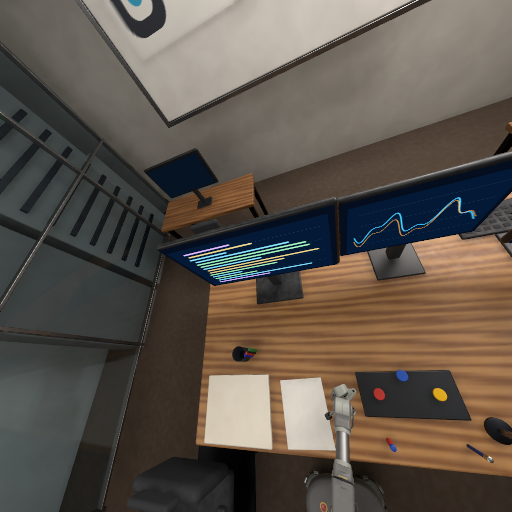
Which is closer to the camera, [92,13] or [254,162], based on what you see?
[92,13]

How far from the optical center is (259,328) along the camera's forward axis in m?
1.447

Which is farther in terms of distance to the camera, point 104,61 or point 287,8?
point 104,61

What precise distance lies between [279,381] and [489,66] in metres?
3.828

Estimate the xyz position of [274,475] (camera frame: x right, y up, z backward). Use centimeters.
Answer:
(15.2, -180.4, -163.6)

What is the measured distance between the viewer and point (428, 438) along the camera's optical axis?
36.48 inches

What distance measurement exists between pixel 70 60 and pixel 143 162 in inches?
46.08

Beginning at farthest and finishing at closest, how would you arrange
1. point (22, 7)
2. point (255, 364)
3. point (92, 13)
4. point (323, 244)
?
point (22, 7) → point (92, 13) → point (255, 364) → point (323, 244)

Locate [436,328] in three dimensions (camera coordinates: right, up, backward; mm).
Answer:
(992, -399, -1095)

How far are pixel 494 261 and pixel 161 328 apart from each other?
127.45 inches

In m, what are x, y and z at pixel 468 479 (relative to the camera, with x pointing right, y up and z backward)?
(1.380, -1.452, -1.293)

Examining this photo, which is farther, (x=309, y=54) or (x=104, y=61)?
(x=104, y=61)

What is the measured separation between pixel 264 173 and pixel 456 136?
2468 mm

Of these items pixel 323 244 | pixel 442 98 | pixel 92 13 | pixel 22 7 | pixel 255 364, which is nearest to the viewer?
pixel 323 244

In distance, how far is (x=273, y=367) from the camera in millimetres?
1297

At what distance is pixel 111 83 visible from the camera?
2205mm

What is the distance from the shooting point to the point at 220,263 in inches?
45.91

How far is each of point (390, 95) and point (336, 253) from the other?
2554 mm

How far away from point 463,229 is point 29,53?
3934 mm

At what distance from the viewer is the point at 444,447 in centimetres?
89.8

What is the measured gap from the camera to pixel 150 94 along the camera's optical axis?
1914mm

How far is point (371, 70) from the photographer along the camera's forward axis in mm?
2167

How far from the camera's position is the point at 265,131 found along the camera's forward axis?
2693mm
